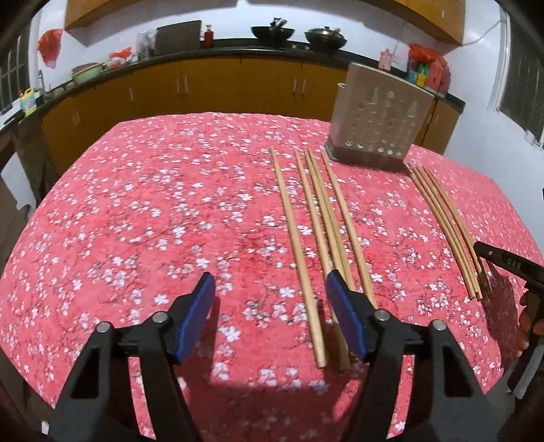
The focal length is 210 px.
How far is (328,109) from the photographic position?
1.271 m

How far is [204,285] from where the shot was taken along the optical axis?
0.101 metres

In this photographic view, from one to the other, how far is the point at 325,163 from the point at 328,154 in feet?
0.108

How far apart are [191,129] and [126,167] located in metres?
0.136

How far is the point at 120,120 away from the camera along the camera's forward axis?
115.1 centimetres

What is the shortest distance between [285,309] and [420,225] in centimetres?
19.4

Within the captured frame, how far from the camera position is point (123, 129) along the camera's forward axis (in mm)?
330

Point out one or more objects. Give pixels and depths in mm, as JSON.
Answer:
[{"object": "perforated holder", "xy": [377, 125], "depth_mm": 238}]

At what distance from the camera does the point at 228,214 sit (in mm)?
193

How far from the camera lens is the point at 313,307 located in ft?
0.445

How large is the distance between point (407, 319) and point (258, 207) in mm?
172

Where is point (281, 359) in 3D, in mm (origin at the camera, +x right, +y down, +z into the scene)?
(6, 88, 113)

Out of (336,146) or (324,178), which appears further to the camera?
(336,146)

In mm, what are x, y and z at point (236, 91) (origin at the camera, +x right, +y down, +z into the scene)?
(-223, -832, 1152)

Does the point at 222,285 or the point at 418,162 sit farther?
the point at 418,162

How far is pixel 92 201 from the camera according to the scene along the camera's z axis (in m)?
0.187

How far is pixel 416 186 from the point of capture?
27.5 cm

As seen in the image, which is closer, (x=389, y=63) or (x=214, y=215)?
(x=214, y=215)
